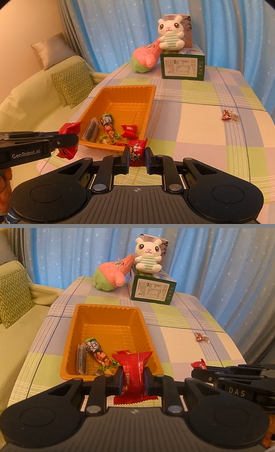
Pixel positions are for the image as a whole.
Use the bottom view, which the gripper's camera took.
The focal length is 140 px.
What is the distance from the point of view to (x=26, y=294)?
0.841 metres

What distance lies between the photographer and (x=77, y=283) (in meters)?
0.661

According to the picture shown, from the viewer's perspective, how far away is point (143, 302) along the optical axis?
641mm

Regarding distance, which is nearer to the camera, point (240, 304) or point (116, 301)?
point (116, 301)

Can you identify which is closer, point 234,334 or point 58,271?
point 58,271

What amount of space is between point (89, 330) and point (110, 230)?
75.0 centimetres

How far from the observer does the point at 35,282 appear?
103.1cm

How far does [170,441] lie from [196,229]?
40.82 inches

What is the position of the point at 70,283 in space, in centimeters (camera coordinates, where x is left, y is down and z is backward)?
(58.1, -48.9, -103.5)

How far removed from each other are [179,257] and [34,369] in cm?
98.6

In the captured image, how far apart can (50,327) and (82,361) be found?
0.211 metres

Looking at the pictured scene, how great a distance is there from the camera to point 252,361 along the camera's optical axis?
43.50 inches

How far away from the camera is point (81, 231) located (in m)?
0.722

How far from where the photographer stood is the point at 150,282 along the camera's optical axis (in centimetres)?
58.4

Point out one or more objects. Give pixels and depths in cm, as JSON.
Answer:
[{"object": "green box", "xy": [153, 289], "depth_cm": 60.6}, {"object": "pink plush", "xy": [112, 271], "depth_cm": 59.0}, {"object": "dark nut bar", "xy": [96, 351], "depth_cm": 34.6}, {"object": "large red snack packet", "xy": [133, 366], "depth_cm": 14.5}, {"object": "orange tray", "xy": [108, 318], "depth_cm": 45.1}, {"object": "small wrapped candy", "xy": [201, 336], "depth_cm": 51.4}]

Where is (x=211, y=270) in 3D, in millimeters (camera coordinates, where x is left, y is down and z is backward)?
(-521, -481, -781)

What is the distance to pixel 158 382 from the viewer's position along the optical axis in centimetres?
10.2
